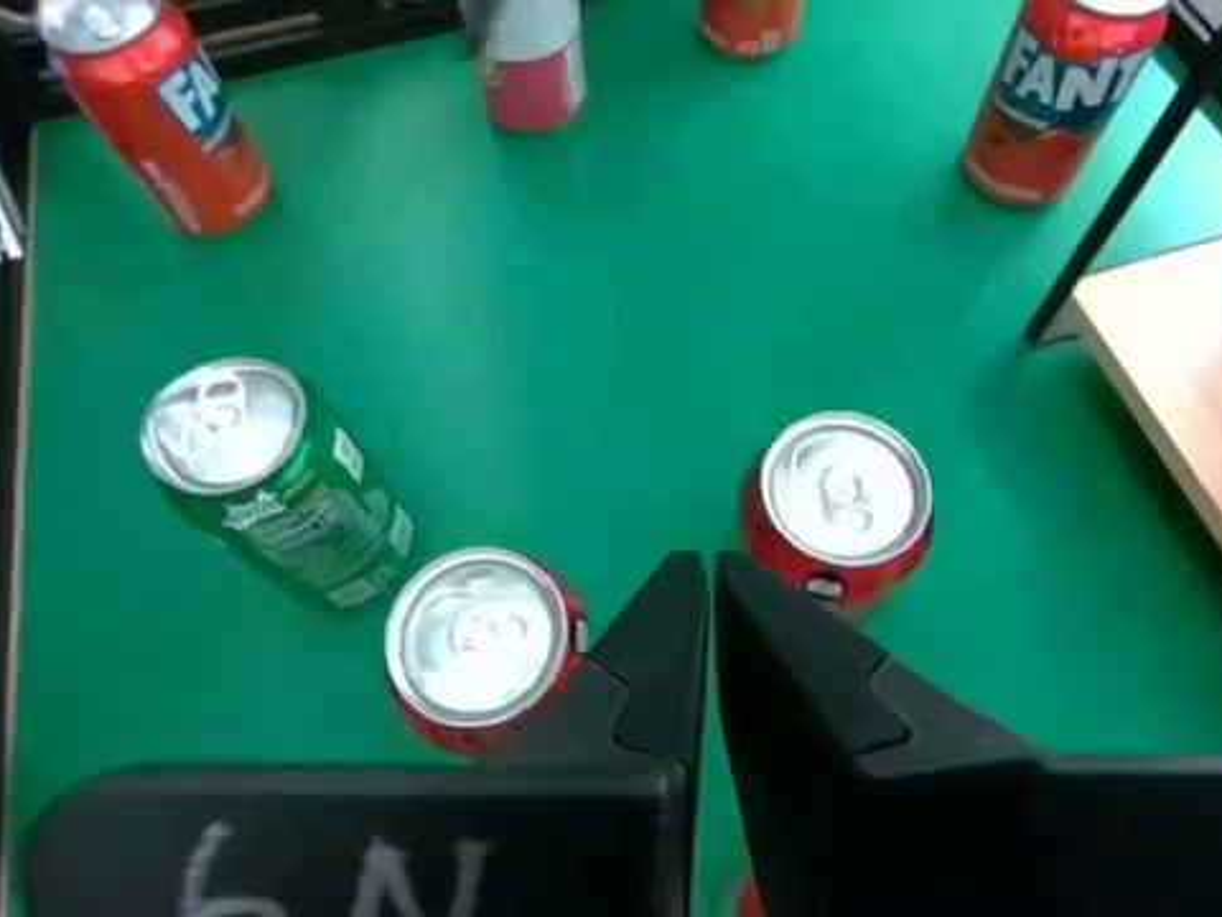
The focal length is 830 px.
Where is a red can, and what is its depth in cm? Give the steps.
Location: (838, 510)
Opposite edges: (754, 462), (927, 549)
Apparent size = √((927 − 754)² + (549 − 462)²) = 194 px
Physical size ≈ 6.1 cm
Depth = focal length × physical size / apparent size = 830 × 6.1 / 194 = 26.1 cm
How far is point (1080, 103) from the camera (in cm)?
40.2
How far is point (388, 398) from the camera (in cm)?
42.6
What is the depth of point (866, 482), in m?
0.267
